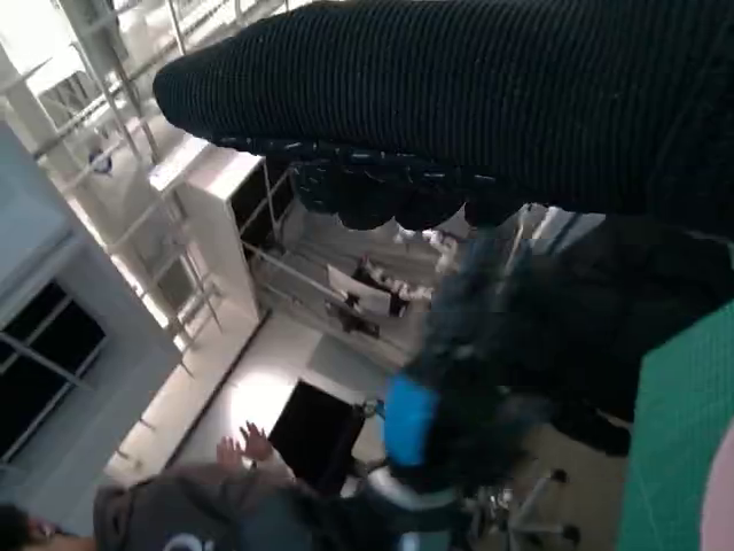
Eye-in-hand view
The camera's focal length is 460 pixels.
### What's the as-the-crow-flies distance from the point at [553, 148] to the glove located at [482, 103]? Reply in plain English.
I'd say 0.4 inches.

### which one closer to camera, the point at [436, 457] or the glove located at [482, 103]? Reply in plain English.
The glove located at [482, 103] is closer.

### How far apart, point to point, are the point at [420, 102] and the point at [319, 93]? Reply in plain English.
About 0.6 inches.

### Where along the depth axis is the point at [320, 115], counting from the camera? Reply in plain English.
Depth: 2.7 inches.

### I want to know how far the point at [289, 79] is from the point at [436, 457]. Reply in plain English.
Around 8.5 inches, point to point.

### Let me check the distance from the point at [520, 169] to the point at [320, 115]. Reply in plain English.
I'd say 1.2 inches.

### How far back from the lens is the point at [553, 148]? Reply in plain English.
2.4 inches.

### does the camera sit more than 1 inch from the point at [420, 102]
Reply YES or NO.
YES.

